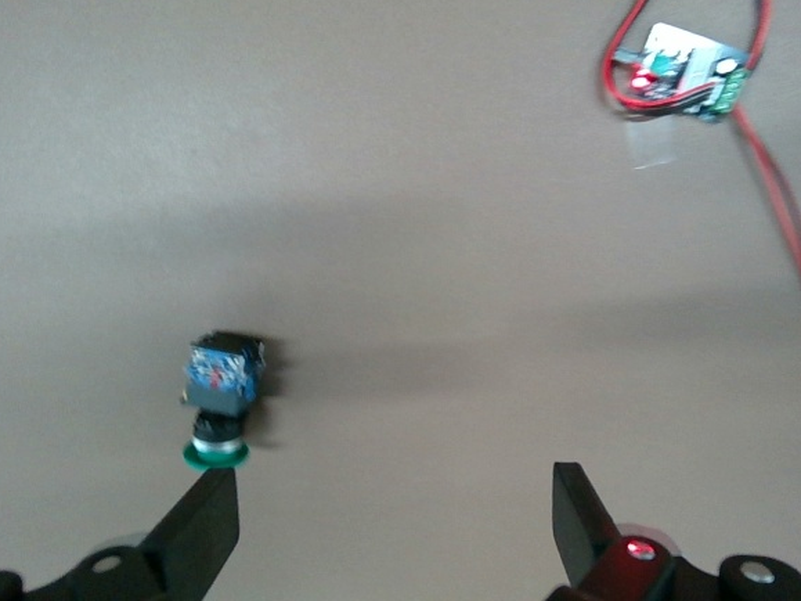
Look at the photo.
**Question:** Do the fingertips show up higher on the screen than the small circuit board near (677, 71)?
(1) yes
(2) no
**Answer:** 2

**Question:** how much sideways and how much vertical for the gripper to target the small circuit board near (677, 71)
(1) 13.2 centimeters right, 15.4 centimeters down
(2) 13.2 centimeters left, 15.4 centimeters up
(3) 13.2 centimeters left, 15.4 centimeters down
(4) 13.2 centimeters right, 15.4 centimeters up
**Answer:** 4

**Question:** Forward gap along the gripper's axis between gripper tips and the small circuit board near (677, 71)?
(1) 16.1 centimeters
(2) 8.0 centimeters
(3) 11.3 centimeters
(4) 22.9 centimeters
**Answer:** 3

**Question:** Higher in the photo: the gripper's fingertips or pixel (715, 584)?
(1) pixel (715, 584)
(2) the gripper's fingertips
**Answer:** 2

